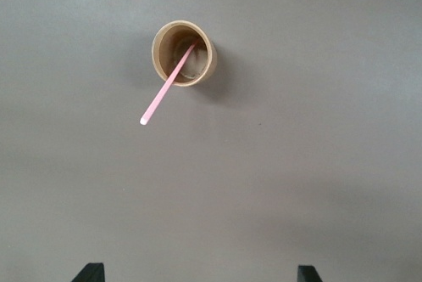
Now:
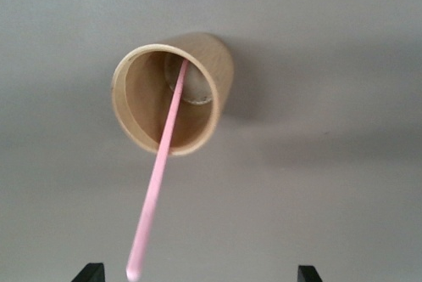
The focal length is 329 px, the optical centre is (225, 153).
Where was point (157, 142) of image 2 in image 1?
[167, 76]
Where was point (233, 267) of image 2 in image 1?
[171, 207]
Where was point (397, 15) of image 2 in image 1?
[315, 65]
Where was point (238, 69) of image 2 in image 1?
[219, 66]
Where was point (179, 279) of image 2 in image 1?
[126, 208]
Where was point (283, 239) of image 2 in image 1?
[213, 193]
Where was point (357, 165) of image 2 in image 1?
[274, 151]
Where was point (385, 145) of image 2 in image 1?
[294, 142]
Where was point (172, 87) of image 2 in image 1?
[175, 62]
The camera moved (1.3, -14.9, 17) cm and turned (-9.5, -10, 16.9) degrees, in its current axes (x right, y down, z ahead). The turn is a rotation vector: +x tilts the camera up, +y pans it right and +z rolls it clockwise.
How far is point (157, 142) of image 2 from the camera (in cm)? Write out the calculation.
Same point in image 1: (167, 76)
Lens distortion: small
Without the rotation = (167, 76) rotated by (9.5, 10, -16.9) degrees = (194, 31)
Shift in y = 31 − 142 = -111 px
Pixels from centre = 31 − 153 = -122 px
Depth = (focal length × move down − pixels from centre × move ahead) ÷ shift = (329 × (-14.9) − (-122) × 17) ÷ (-111) = (-4902.1 − (-2074)) ÷ (-111) = -2828.1 ÷ (-111) = 25.5 cm
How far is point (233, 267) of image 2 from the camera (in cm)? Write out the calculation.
Same point in image 1: (171, 207)
Lens distortion: small
Without the rotation = (171, 207) rotated by (9.5, 10, -16.9) degrees = (238, 157)
Shift in y = 157 − 267 = -110 px
Pixels from centre = 157 − 153 = 4 px
Depth = (focal length × move down − pixels from centre × move ahead) ÷ shift = (329 × (-14.9) − 4 × 17) ÷ (-110) = (-4902.1 − 68) ÷ (-110) = -4970.1 ÷ (-110) = 45.2 cm
